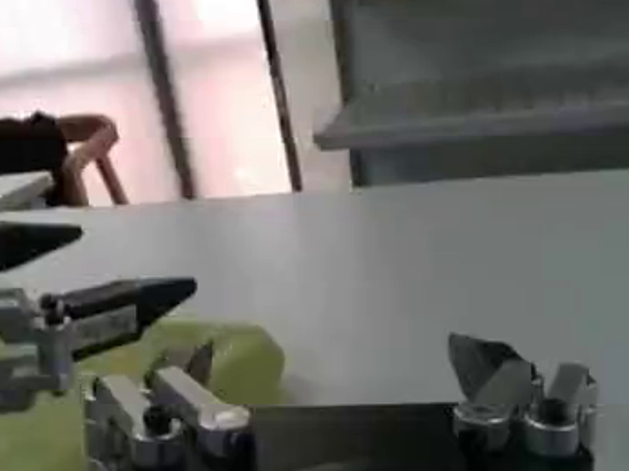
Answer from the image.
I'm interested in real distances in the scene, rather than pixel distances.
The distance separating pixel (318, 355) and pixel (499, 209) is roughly twenty-five centimetres.
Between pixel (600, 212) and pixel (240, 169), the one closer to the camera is pixel (600, 212).
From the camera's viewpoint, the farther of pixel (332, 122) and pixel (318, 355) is pixel (332, 122).
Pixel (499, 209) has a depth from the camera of fifty-three centimetres.
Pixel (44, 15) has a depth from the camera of two hundred two centimetres.
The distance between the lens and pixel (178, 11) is one hundred eighty-five centimetres.
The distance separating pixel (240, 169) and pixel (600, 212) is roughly one hundred sixty centimetres.
